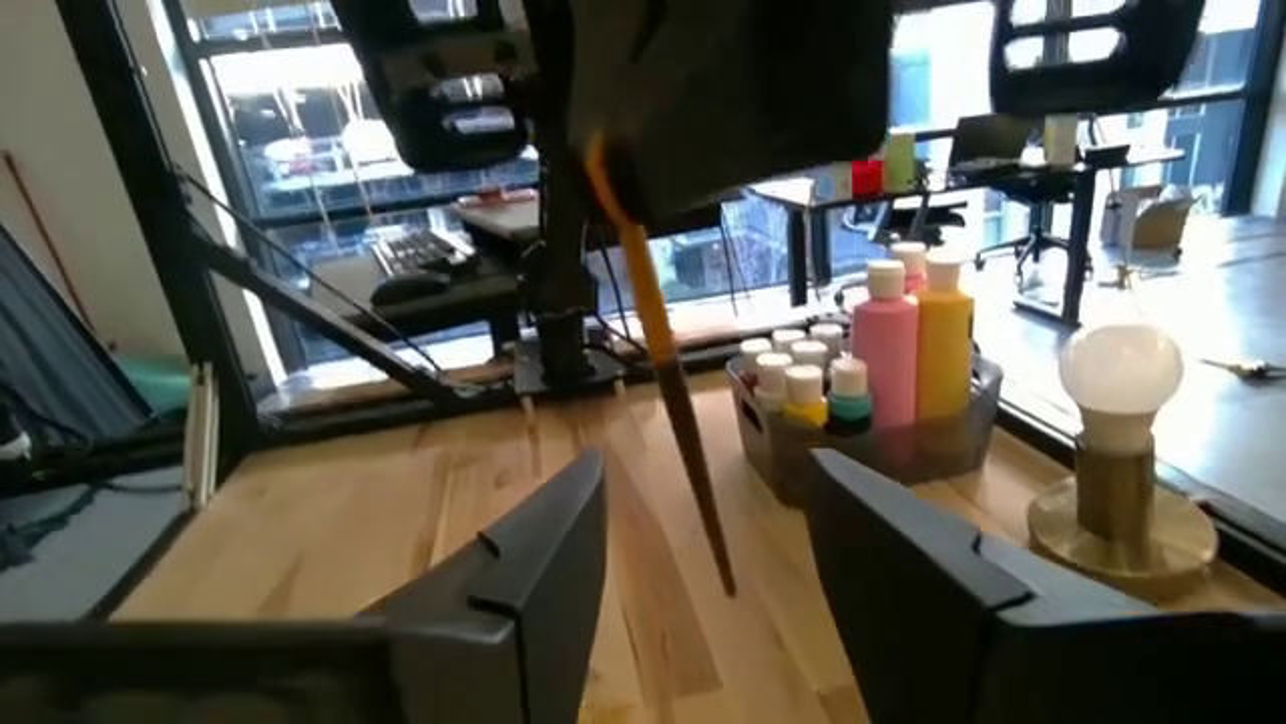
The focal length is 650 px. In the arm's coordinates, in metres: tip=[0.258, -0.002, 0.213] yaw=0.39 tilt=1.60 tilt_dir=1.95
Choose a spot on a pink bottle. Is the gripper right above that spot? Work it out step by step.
Pink bottle: pixel (887, 314)
Spot straight below the gripper: (719, 472)
Offset right in the picture ≈ 0.152 m
Offset up in the picture ≈ 0.375 m
Picture right, in the arm's axes = (cos(yaw), sin(yaw)) = (cos(0.39), sin(0.39)) = (0.925, 0.380)
Picture up, in the arm's axes = (-sin(yaw), cos(yaw)) = (-0.380, 0.925)
Move = offset right * picture right + offset up * picture up = 0.152 * (0.925, 0.380) + 0.375 * (-0.380, 0.925) = (-0.002, 0.405) m
Goal = tip + move = (0.258, -0.002) + (-0.002, 0.405) = (0.256, 0.403) m
Length of the move = sqrt((-0.002)^2 + 0.405^2) = 0.405 m
Lined up (within 0.02 m)? 0.405 >= 0.02, so no
